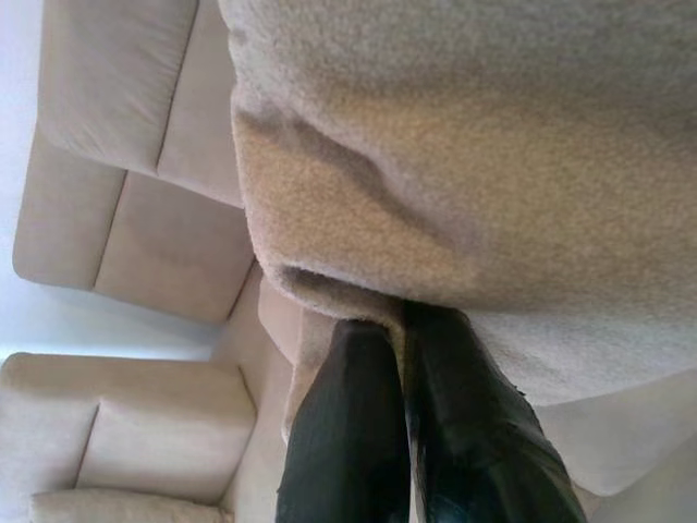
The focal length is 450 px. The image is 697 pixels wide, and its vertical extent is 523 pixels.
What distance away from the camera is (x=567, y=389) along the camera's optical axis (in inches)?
4.52

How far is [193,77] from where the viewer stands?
77.0cm

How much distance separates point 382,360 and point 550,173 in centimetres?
3.4

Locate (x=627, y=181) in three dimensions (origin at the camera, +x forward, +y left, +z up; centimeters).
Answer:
(5.8, -3.6, 1.0)

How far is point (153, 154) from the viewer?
0.821m

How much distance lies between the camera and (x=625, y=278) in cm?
6.2

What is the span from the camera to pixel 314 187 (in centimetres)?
6.9

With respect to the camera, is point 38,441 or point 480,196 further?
point 38,441

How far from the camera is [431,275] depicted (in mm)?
67

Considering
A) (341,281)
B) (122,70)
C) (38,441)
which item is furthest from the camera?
(38,441)

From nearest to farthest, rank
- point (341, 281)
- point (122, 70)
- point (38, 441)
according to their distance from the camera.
point (341, 281) → point (122, 70) → point (38, 441)

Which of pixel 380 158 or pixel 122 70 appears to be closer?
pixel 380 158

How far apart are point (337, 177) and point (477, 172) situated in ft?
0.069

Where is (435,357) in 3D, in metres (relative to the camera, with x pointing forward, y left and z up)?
(0.063, -0.012, -0.014)

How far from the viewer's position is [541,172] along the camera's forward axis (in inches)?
2.32

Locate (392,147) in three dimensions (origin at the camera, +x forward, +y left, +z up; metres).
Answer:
(0.062, -0.006, 0.016)

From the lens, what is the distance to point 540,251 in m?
0.061

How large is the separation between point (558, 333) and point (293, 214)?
0.052m

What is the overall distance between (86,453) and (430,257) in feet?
4.319

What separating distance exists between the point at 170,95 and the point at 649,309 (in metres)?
0.854

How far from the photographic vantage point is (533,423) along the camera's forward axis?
0.063m
